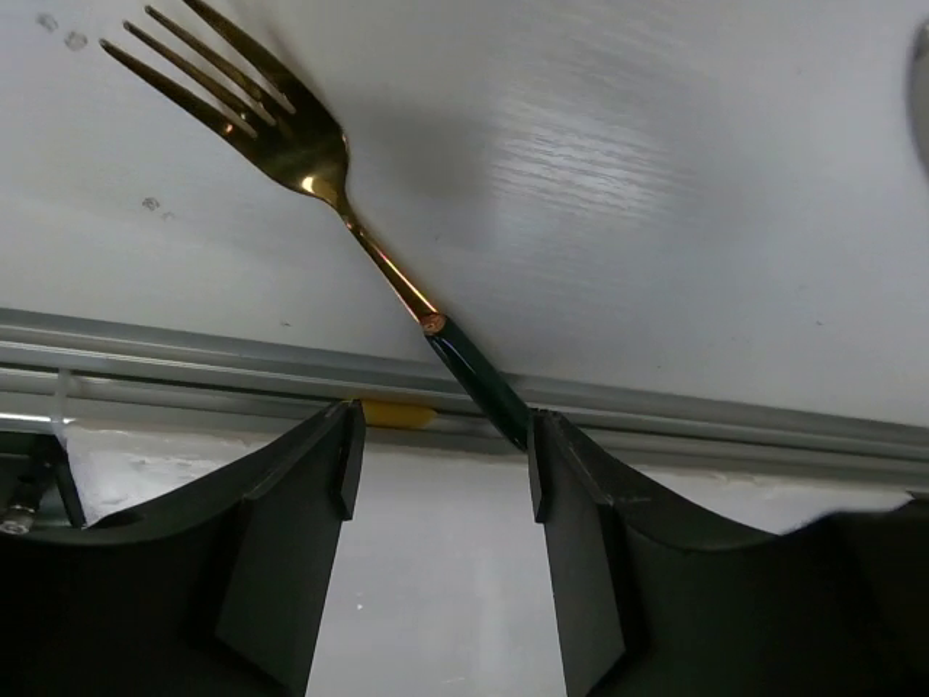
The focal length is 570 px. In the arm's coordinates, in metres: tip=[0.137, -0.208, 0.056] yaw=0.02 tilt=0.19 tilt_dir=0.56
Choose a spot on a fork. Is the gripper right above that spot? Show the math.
Fork: pixel (285, 131)
Spot straight below the gripper: (424, 314)
Offset right in the image ≈ -0.031 m
Offset up in the image ≈ 0.060 m
Image right, in the arm's axes = (cos(yaw), sin(yaw)) = (cos(0.02), sin(0.02)) = (1.000, 0.020)
Image up, in the arm's axes = (-sin(yaw), cos(yaw)) = (-0.020, 1.000)
Move = offset right × image right + offset up × image up = -0.031 × (1.000, 0.020) + 0.060 × (-0.020, 1.000) = (-0.032, 0.059) m
New position = tip + move = (0.137, -0.208) + (-0.032, 0.059) = (0.105, -0.149) m
Length of the move = √((-0.032)² + 0.059²) = 0.067 m
Lined up (within 0.02 m)? 0.067 ≥ 0.02, so no
